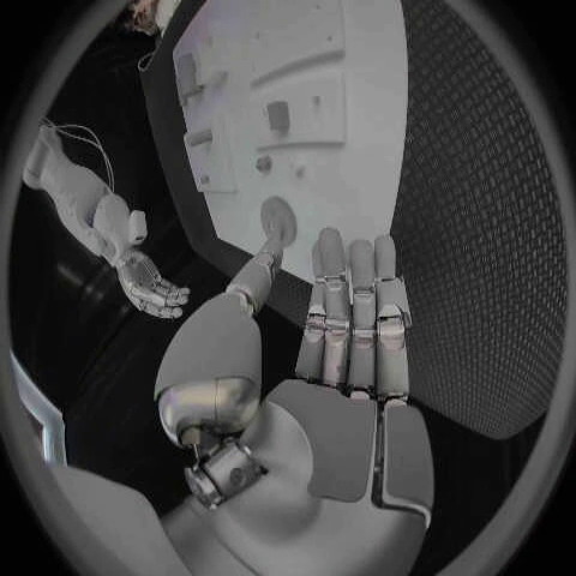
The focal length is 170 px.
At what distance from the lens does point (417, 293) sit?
0.501 feet

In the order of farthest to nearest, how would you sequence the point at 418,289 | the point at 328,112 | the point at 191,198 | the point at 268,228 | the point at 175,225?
the point at 175,225 → the point at 191,198 → the point at 268,228 → the point at 418,289 → the point at 328,112

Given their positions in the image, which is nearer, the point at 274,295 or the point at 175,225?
the point at 274,295

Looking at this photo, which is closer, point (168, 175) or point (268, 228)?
point (268, 228)

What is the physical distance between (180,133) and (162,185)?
805mm

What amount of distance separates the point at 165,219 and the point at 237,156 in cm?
110.4

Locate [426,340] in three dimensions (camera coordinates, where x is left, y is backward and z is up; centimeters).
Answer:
(-18.2, -16.9, -5.6)

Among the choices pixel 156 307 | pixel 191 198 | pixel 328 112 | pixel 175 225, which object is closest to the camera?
pixel 328 112

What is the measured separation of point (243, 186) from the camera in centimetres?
23.8

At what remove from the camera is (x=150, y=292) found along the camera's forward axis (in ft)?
0.865

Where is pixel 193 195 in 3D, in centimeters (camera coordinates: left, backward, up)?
(27.6, -38.7, 21.2)

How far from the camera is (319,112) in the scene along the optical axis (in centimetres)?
11.2

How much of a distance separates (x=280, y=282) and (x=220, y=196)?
0.622 feet

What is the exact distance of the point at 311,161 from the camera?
15.3 centimetres

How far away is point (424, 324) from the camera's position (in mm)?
162

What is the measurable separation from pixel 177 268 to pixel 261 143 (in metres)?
1.336

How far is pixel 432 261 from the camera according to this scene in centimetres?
12.5

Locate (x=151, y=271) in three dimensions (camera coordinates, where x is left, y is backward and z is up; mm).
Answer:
(319, -293, 30)

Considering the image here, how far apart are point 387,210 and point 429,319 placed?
0.120 m

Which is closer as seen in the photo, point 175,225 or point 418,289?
point 418,289

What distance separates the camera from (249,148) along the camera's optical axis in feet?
0.614

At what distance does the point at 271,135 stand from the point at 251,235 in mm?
166

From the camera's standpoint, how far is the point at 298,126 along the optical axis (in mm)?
131
